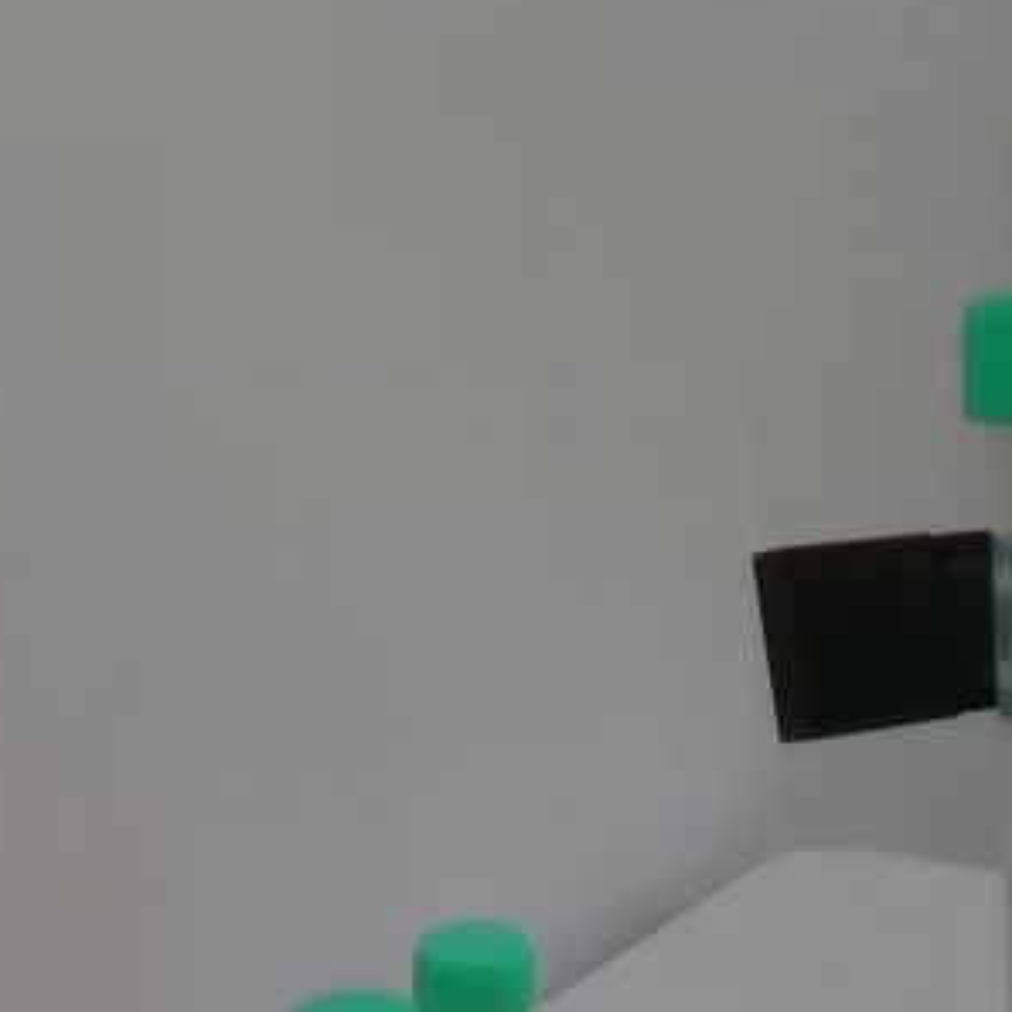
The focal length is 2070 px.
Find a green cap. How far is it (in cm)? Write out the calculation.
Position in the image: (471, 962)
Edge pixels: (414, 974), (536, 974)
Apparent span = 536 - 414 = 122 px
True span: about 2.2 cm
Depth = focal length * true span / apparent span = 2070 * 2.2 / 122 = 37.3 cm
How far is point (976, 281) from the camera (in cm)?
96.8
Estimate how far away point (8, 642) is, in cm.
53.6
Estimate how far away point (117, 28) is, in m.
0.56
